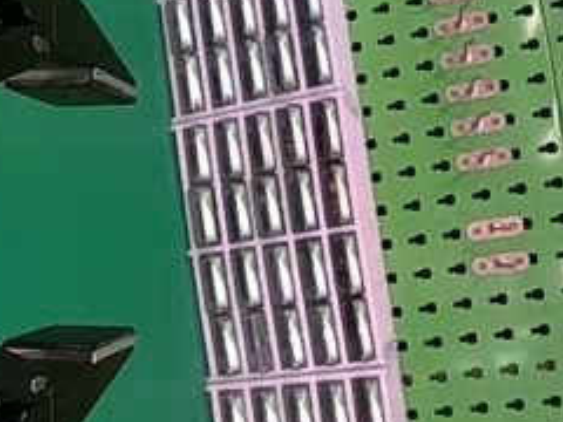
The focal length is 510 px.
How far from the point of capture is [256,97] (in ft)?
2.097

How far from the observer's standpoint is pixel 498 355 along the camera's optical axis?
2.215ft

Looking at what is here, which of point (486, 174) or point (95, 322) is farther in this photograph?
point (486, 174)

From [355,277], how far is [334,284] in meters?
0.026

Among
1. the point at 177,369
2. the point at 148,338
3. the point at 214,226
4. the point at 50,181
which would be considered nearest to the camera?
the point at 50,181

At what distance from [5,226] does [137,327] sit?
180mm

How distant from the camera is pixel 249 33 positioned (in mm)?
642

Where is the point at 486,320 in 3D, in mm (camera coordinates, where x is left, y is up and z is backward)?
(-290, -155, -682)

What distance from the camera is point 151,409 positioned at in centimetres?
54.0

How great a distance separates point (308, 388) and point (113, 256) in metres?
0.271

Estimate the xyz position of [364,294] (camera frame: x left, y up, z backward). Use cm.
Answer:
(-9.9, -9.8, -59.0)

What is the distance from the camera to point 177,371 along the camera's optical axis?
1.953 ft

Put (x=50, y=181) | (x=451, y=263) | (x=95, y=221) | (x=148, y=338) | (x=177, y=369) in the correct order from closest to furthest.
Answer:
(x=50, y=181), (x=95, y=221), (x=148, y=338), (x=177, y=369), (x=451, y=263)

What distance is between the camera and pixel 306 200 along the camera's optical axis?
0.611 metres

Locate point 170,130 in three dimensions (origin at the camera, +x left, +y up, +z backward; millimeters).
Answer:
(138, 103, -669)

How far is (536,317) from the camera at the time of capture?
660mm

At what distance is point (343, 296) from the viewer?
0.600m

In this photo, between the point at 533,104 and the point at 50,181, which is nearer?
the point at 50,181

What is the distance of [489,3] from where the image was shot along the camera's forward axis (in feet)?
2.277

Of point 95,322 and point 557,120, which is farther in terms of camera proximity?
point 557,120

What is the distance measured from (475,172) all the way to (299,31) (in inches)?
12.20

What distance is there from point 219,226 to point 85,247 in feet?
0.609

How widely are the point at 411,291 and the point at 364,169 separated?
19.0cm
